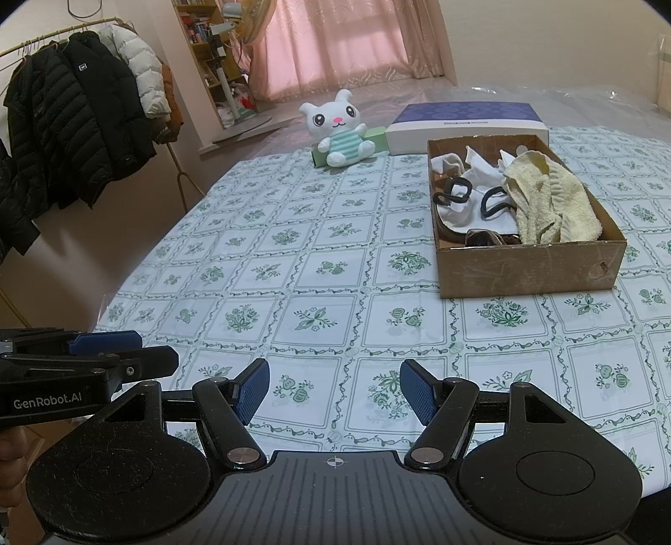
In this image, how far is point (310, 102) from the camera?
1758 millimetres

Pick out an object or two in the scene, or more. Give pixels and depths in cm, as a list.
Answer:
- brown cardboard box (529, 268): 26.6 cm
- white plush bunny (342, 128): 62.1 cm
- yellowish towel (550, 201): 29.4 cm

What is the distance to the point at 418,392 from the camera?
106 millimetres

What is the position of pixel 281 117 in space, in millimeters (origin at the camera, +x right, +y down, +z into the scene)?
(-300, -985, 1593)

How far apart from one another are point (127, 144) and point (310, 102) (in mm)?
1284

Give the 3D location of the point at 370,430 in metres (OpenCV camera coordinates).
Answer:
(0.030, 0.116, 0.241)

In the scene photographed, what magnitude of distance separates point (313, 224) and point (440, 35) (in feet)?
5.035

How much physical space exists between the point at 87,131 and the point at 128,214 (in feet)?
2.264

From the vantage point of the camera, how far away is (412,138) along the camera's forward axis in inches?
23.86

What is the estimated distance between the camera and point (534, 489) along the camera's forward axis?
0.041 m

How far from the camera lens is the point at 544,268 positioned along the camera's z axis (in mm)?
260

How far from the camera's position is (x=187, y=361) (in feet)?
1.163

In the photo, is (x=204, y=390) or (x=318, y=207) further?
(x=318, y=207)

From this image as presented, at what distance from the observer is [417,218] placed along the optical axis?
17.45 inches

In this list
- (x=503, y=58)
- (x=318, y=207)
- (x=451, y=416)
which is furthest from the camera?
(x=503, y=58)

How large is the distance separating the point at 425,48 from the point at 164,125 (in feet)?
5.331

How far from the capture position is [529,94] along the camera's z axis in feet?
2.880

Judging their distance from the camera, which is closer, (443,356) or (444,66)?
(443,356)
